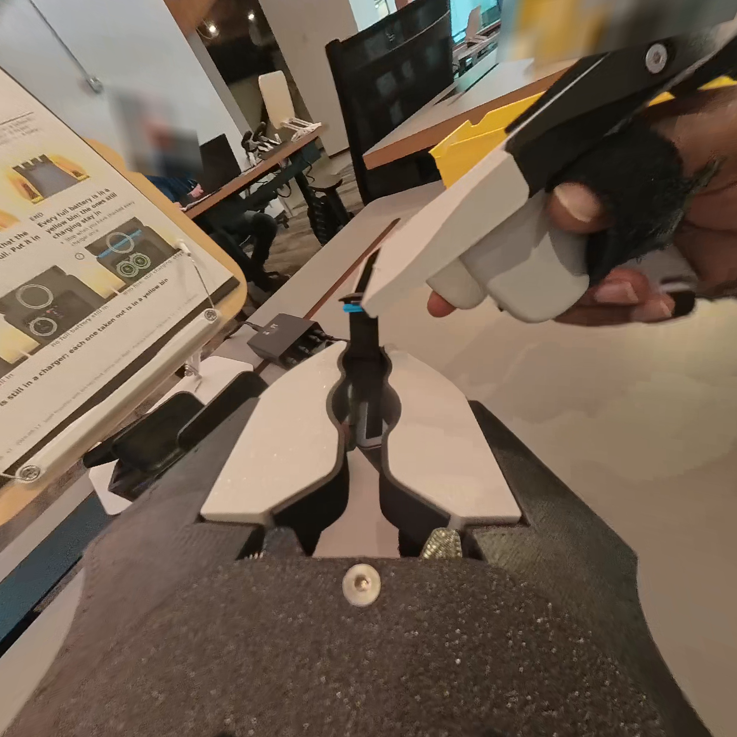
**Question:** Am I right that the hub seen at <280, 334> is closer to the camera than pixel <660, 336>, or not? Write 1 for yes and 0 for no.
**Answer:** 0

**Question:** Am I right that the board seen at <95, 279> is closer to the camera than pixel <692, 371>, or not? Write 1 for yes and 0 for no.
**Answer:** 0

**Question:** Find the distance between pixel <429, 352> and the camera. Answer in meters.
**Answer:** 0.308 meters.

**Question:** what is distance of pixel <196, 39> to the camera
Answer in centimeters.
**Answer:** 483.4 centimeters.

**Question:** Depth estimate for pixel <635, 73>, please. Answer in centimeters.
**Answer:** 7.4 centimeters.

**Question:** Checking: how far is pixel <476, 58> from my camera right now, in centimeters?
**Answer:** 329.6 centimeters.

